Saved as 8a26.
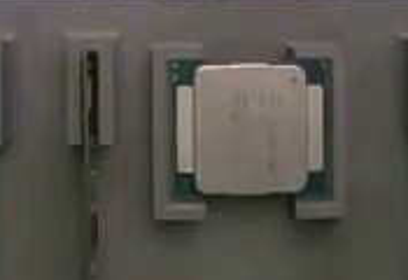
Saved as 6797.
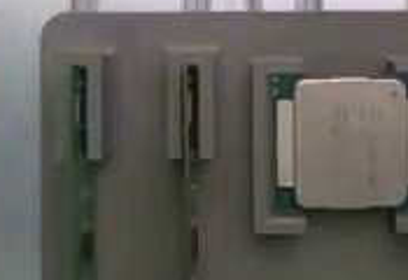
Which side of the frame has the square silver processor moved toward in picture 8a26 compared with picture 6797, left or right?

left

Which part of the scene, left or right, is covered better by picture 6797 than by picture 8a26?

left

